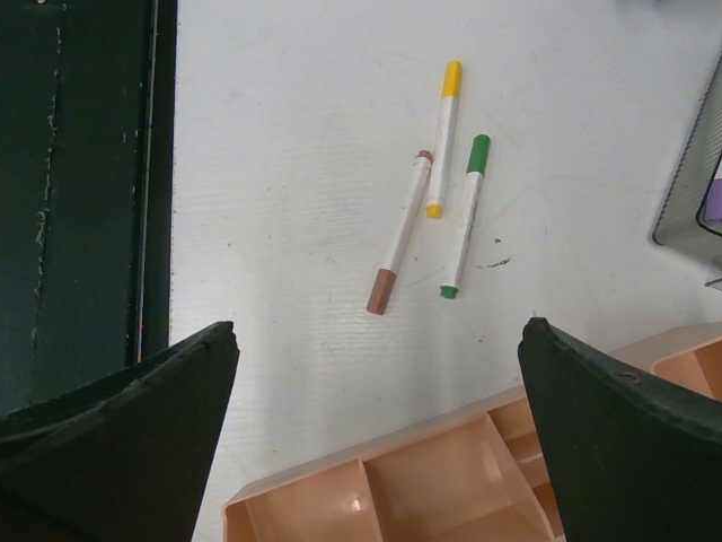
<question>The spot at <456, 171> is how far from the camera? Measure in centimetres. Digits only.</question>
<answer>35.8</answer>
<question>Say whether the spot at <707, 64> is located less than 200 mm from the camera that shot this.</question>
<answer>no</answer>
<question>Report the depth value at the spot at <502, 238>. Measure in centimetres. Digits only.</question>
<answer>34.8</answer>
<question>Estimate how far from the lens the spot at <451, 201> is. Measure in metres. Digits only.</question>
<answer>0.354</answer>
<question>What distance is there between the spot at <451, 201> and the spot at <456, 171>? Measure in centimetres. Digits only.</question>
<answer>2.4</answer>
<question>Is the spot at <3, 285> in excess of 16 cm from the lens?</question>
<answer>yes</answer>
